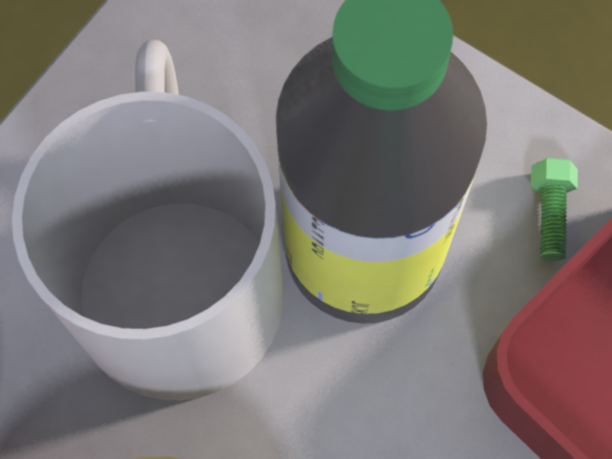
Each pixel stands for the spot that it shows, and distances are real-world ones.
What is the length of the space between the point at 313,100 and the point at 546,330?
16.4 centimetres

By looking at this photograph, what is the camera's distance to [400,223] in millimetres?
326

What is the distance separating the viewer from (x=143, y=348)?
1.127 ft

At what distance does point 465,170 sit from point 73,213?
5.84 inches

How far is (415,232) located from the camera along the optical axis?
337mm

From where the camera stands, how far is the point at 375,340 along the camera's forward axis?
0.430 meters

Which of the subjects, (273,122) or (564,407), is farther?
(273,122)

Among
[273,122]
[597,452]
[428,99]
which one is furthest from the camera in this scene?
[273,122]

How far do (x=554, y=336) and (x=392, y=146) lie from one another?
15.6 centimetres

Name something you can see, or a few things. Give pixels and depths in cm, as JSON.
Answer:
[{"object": "mug", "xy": [154, 237], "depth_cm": 44.0}, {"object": "bolt", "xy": [553, 203], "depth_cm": 43.5}]

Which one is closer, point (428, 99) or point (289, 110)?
point (428, 99)

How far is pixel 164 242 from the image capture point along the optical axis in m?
0.439

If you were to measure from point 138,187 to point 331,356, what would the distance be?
0.096m

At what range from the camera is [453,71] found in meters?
0.311

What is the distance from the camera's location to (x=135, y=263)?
436mm

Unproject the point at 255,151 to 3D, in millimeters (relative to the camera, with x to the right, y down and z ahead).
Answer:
(-15, -24, 351)

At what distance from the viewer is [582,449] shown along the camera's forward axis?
1.356ft

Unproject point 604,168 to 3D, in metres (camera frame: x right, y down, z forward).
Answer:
(0.119, -0.024, 0.452)
